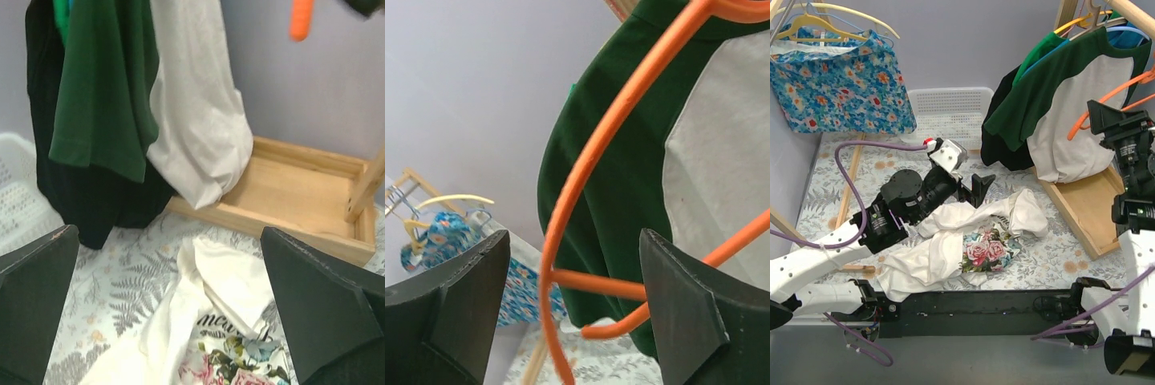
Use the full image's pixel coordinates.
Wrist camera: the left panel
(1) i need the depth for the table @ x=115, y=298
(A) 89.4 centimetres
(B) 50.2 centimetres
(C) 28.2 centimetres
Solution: (B)
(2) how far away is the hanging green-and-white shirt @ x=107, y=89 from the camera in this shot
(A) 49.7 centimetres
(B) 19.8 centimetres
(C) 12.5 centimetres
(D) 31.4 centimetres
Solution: (D)
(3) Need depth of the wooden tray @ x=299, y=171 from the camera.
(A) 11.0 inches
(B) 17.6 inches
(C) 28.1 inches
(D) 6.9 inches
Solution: (C)
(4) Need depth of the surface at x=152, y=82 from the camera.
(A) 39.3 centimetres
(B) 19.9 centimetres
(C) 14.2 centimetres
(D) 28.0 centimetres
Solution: (A)
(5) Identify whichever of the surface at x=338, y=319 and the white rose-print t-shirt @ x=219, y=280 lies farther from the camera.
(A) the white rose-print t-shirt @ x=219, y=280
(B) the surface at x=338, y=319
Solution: (A)
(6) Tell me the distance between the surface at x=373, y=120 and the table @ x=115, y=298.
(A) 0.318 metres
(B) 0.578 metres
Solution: (B)
